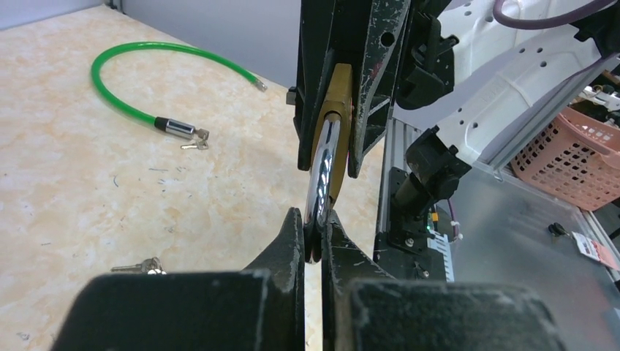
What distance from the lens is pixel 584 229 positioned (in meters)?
0.75

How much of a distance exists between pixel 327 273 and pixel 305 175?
466 mm

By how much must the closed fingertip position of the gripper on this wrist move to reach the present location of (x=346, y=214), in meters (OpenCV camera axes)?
(0.050, 0.043, 0.358)

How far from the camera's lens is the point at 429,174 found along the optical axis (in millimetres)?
467

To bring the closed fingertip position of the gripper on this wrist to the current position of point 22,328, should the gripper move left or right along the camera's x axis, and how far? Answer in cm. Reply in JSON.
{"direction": "left", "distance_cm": 25.3}

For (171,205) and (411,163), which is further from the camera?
(411,163)

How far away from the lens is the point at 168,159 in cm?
45.8

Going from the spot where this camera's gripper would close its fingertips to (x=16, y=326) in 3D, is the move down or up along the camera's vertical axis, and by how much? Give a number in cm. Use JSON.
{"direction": "down", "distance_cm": 11.1}

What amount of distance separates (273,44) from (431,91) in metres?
0.54

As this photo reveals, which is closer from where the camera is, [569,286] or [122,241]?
[122,241]

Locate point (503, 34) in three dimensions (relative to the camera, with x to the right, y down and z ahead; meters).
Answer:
(0.196, -0.147, 0.325)

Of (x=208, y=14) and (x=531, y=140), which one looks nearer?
(x=208, y=14)

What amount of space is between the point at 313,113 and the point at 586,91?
1.24 m

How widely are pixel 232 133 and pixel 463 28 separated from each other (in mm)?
382

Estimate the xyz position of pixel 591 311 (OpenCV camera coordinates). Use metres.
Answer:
(0.481, 0.237, 0.544)

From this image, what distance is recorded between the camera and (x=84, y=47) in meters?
0.57

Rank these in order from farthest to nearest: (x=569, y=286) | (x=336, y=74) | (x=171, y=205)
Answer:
(x=569, y=286), (x=171, y=205), (x=336, y=74)

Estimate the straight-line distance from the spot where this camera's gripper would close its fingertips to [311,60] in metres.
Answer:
0.09

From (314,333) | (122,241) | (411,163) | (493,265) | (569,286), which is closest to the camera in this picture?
(314,333)

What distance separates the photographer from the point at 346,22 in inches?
7.25

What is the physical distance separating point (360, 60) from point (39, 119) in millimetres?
471

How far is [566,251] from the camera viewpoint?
0.65 meters

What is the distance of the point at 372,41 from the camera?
17.3cm

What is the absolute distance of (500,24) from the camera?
314mm

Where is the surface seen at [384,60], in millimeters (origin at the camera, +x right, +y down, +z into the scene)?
(39, -64, 175)

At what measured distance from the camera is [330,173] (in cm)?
12.2

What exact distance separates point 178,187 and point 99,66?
29.7cm
